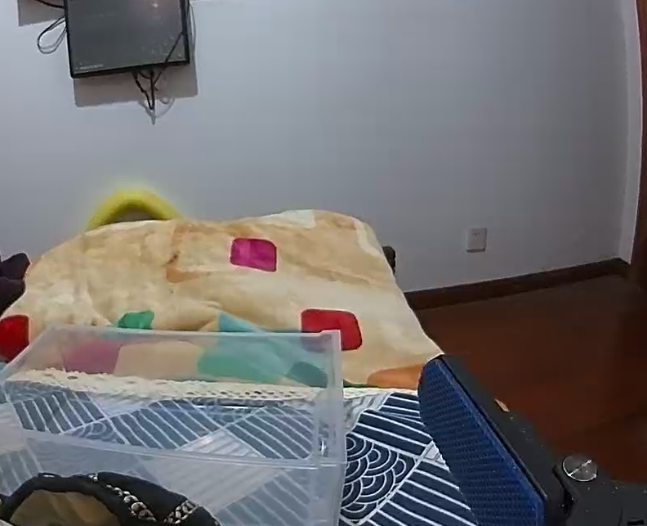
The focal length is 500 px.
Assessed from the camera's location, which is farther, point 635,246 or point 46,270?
point 635,246

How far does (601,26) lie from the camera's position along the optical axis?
1760mm

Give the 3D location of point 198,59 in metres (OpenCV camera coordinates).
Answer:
(-0.384, -0.657, 1.502)

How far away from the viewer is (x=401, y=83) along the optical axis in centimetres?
166.8

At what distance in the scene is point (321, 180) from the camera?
67.92 inches

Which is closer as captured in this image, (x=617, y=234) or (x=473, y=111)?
(x=473, y=111)

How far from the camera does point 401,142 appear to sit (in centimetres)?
173.8

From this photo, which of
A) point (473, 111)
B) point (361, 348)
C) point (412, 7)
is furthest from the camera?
point (473, 111)

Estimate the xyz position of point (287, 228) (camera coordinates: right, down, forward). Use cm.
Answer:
(-7.1, -6.7, 98.5)

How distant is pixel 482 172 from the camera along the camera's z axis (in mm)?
1845

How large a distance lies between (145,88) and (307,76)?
537 mm

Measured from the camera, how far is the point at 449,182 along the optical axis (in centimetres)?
182.8

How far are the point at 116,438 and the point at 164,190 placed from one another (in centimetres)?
136.5

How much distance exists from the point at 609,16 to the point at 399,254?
1.419 meters

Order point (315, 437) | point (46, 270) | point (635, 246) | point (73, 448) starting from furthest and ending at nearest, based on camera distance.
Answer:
point (635, 246)
point (46, 270)
point (315, 437)
point (73, 448)

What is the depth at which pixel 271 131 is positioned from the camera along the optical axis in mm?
1633

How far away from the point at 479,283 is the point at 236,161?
1083 millimetres

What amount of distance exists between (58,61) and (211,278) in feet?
3.696

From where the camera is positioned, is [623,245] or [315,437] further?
[623,245]

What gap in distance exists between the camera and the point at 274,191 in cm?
170.4

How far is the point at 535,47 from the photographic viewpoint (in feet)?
5.671

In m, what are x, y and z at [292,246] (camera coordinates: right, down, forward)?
(-0.057, -0.031, 0.948)

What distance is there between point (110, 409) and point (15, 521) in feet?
0.618
